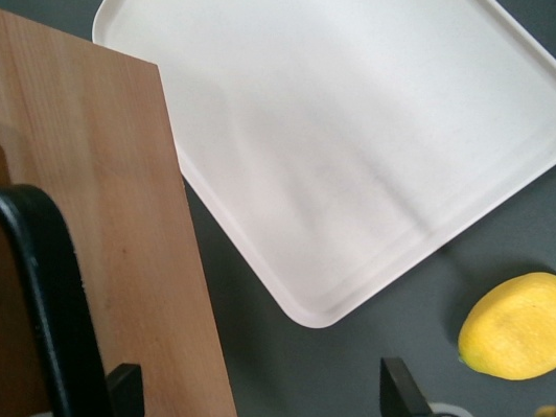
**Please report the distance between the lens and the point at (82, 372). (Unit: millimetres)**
100 mm.

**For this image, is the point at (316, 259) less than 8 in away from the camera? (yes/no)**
No.

